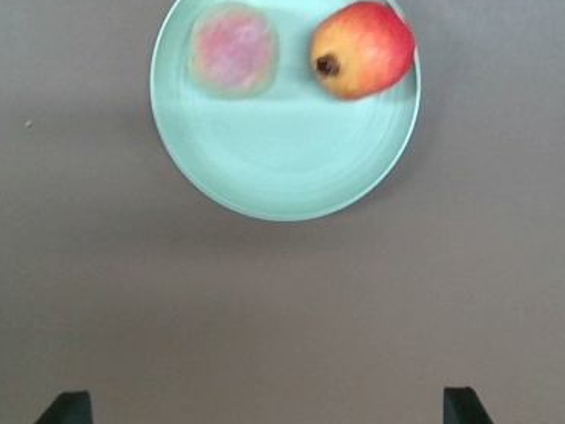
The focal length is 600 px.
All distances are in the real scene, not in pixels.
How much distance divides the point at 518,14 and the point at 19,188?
18.67 inches

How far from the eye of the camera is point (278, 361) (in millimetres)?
580

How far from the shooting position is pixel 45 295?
0.594 metres

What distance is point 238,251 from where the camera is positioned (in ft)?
1.827

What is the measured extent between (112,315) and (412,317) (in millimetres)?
288

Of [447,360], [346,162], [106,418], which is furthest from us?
[106,418]

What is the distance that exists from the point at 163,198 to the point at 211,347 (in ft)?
0.501

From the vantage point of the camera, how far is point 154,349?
59.4cm

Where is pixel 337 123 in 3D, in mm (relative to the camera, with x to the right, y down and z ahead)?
(47, -77, 511)

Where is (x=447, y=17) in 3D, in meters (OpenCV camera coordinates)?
(0.137, -0.162, 0.481)

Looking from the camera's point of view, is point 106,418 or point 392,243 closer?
point 392,243

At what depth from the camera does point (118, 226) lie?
0.566 meters

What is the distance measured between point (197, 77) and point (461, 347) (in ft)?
1.117

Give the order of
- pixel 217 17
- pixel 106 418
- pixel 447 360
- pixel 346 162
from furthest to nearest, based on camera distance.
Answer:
pixel 106 418, pixel 447 360, pixel 346 162, pixel 217 17

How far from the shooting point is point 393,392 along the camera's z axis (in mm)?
573

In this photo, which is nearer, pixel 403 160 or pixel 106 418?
pixel 403 160

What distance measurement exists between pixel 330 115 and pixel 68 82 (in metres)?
0.239

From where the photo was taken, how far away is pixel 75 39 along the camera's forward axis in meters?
0.527

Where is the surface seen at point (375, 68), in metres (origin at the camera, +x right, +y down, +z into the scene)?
(0.069, -0.106, 0.432)

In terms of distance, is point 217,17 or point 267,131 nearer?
point 217,17

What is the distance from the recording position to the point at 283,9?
0.494 meters

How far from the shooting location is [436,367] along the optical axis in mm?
561

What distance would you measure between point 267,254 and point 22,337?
0.877 ft
